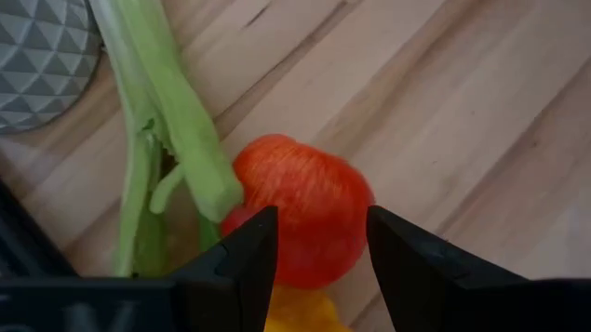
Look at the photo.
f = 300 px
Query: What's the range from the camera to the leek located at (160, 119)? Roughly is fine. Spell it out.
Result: Fifteen centimetres.
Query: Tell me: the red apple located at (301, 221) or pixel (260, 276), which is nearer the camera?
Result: Pixel (260, 276).
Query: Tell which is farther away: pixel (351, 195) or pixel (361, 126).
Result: Pixel (361, 126).
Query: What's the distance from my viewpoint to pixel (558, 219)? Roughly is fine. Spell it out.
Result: Seventeen centimetres.
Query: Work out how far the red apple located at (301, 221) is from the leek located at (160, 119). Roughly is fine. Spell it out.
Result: Nine centimetres.
